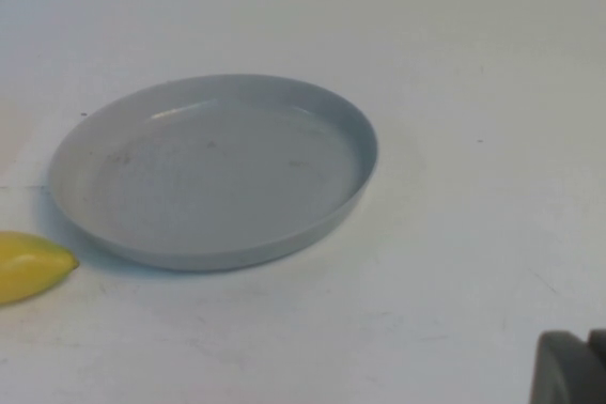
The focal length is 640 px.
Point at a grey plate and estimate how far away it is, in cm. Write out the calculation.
Position in the image: (214, 173)
Edge pixels: (48, 173), (371, 173)
Size in pixels = 371 - 48 = 323 px
True size ≈ 18.0 cm
Distance = focal length × true size / size in pixels = 640 × 18.0 / 323 = 35.7 cm
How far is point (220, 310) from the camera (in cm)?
30.1
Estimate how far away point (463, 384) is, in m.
0.270
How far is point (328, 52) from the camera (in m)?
0.501
